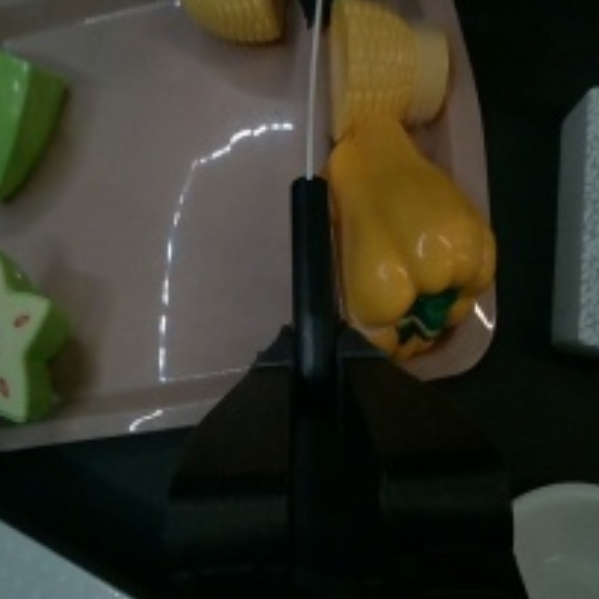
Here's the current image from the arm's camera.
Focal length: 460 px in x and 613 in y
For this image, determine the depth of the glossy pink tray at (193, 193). ~186 millimetres
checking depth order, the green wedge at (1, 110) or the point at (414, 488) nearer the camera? the point at (414, 488)
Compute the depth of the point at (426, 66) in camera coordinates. ~161 millimetres
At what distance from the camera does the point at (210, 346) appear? ~180 millimetres
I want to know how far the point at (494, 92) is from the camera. ~185 millimetres
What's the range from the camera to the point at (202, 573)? ~70 millimetres
